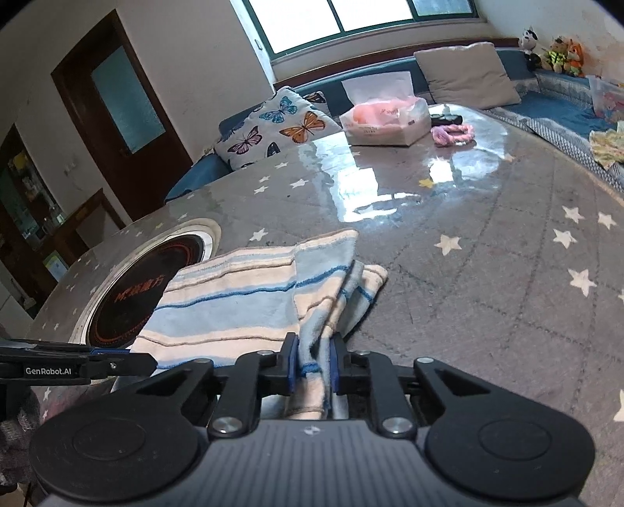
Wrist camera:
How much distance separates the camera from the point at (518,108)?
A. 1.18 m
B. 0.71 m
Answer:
A
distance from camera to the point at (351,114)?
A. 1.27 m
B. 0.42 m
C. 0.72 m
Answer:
B
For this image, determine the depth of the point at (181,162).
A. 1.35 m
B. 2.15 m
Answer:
B
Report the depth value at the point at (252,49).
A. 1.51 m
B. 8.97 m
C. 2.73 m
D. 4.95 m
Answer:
A
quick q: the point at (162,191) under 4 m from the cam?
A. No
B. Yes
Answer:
B
